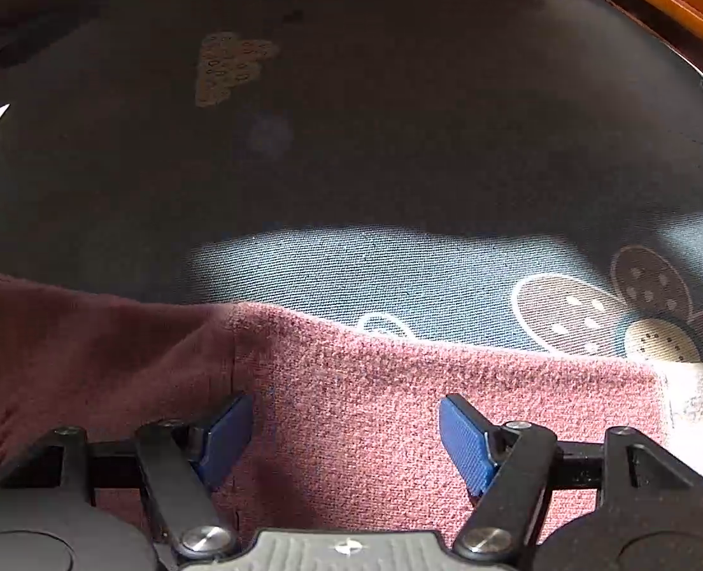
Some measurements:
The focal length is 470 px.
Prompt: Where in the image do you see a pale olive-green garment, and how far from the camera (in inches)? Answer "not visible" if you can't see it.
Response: not visible

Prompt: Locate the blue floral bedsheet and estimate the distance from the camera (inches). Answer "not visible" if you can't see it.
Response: (428, 250), 9 inches

